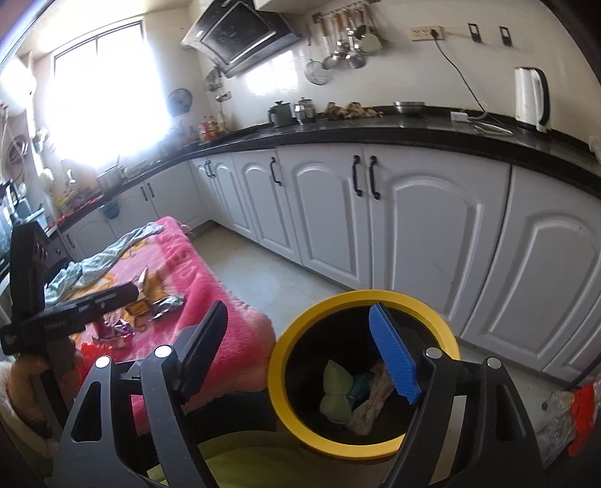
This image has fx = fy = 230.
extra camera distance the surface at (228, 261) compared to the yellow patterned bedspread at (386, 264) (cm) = No yellow patterned bedspread visible
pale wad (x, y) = (336, 393)
